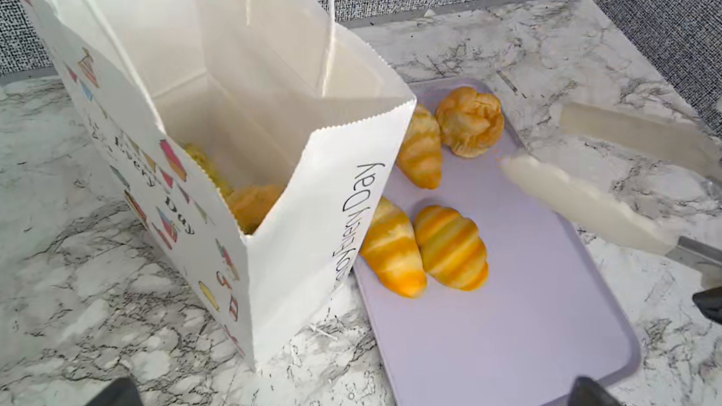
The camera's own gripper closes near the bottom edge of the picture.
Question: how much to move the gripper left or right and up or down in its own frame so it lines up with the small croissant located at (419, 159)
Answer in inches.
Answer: right: 3.4 inches / down: 5.5 inches

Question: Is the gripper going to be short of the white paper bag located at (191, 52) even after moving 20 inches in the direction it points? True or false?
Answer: false

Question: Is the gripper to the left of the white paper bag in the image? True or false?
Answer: false

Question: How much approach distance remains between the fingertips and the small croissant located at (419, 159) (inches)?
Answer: 14.9 inches

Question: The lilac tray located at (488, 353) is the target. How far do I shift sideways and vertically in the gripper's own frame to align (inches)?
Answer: right: 5.5 inches / down: 10.4 inches

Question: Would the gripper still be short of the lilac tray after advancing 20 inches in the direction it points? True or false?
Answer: false

